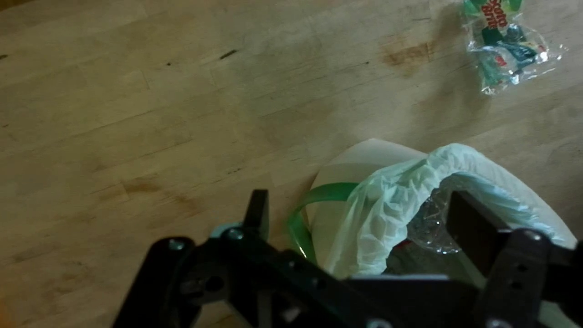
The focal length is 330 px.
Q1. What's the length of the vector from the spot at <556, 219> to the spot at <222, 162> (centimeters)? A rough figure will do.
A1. roughly 33 centimeters

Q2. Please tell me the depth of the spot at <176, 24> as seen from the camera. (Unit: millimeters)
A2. It's about 366 millimeters away.

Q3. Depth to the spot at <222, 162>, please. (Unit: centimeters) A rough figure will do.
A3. Looks like 42 centimeters.

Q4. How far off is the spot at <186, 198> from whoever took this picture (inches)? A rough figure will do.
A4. About 17 inches from the camera.

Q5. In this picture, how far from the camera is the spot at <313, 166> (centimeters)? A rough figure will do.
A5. Roughly 44 centimeters from the viewpoint.

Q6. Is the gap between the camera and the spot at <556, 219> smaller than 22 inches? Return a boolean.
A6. True

